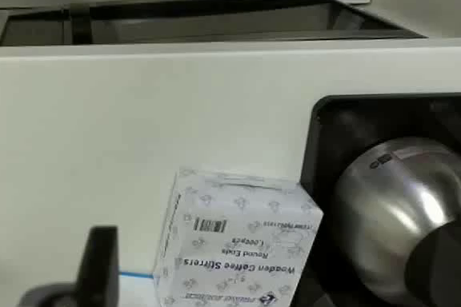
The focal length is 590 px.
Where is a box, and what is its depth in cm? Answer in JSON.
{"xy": [240, 219], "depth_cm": 59.3}
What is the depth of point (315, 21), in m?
1.048
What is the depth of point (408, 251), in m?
0.553
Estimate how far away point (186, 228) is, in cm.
59.1
